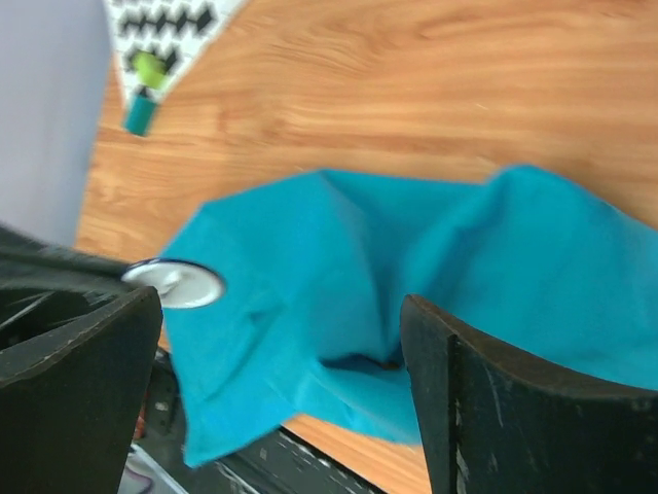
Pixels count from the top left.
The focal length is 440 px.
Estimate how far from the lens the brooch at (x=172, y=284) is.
About 18.1 cm.

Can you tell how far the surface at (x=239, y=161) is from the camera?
About 47.6 cm.

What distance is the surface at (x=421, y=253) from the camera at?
About 29.1 cm.

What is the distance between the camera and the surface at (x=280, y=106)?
About 44.8 cm.

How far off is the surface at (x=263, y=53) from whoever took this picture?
About 47.2 cm.

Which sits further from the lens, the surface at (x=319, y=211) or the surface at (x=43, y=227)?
The surface at (x=43, y=227).

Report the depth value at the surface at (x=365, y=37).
About 39.4 cm.

